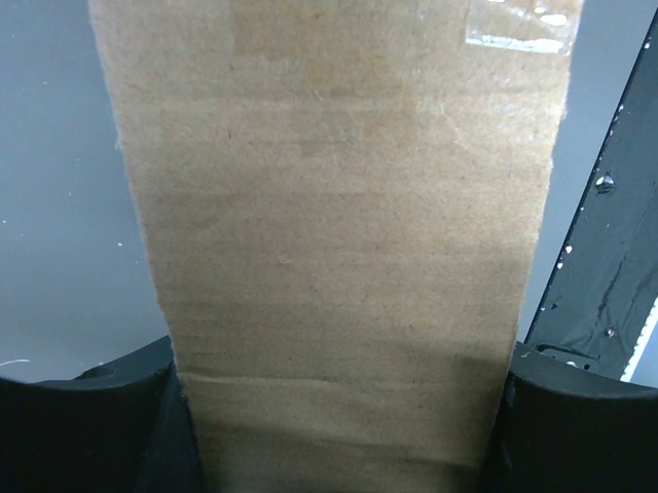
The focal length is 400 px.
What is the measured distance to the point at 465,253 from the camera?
0.175 feet

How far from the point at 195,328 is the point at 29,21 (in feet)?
1.071

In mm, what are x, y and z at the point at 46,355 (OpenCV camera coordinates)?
(-230, 87, 318)

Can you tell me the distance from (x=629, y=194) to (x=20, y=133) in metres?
0.503

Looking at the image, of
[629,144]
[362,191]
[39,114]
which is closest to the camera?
[362,191]

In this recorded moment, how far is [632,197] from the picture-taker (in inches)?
14.40

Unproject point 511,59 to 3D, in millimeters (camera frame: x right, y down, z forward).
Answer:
(20, -21, 44)

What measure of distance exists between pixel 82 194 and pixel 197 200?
301 millimetres

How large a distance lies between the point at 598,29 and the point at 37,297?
19.82 inches

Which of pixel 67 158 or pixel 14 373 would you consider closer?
pixel 67 158

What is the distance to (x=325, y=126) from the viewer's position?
0.153 feet

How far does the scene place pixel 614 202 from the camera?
0.365 meters

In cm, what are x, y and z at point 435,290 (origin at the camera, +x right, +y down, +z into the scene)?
(1.4, 0.6, 5.5)

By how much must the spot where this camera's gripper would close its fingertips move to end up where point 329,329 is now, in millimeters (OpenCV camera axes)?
(-2, -7, -92)

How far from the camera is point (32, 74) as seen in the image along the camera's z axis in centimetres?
27.6

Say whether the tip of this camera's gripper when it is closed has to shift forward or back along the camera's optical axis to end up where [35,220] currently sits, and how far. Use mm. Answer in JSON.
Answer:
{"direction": "forward", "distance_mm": 146}

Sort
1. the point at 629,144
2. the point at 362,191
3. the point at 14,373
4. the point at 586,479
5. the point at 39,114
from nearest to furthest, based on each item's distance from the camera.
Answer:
the point at 586,479 < the point at 362,191 < the point at 39,114 < the point at 14,373 < the point at 629,144

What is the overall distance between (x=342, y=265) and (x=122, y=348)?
1.094 feet

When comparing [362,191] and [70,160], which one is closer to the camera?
[362,191]

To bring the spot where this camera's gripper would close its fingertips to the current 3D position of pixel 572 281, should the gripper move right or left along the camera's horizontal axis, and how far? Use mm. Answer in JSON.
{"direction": "right", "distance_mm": 224}

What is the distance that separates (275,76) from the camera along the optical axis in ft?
0.146

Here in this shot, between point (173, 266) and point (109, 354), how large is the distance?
32.7 centimetres

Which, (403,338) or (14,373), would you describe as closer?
(403,338)

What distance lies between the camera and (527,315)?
38.0 cm

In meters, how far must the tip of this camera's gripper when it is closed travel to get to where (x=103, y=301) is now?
0.249

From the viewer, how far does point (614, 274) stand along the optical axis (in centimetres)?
37.8

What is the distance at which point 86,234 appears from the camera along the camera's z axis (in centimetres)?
30.3
